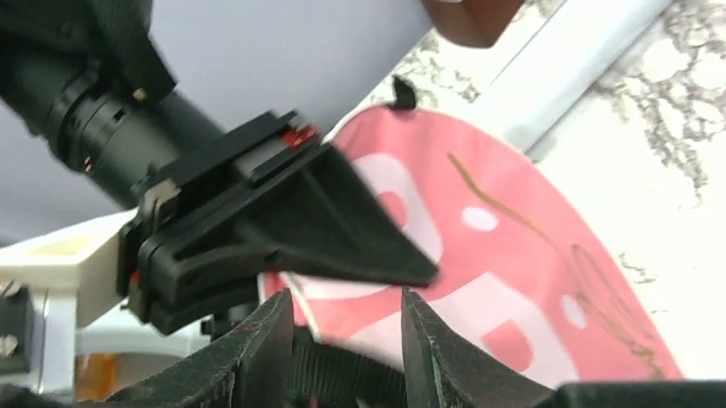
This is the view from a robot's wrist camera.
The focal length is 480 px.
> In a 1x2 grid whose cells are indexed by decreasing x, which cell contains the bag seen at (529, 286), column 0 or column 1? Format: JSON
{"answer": "column 0"}
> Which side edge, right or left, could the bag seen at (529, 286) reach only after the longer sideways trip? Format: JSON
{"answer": "left"}
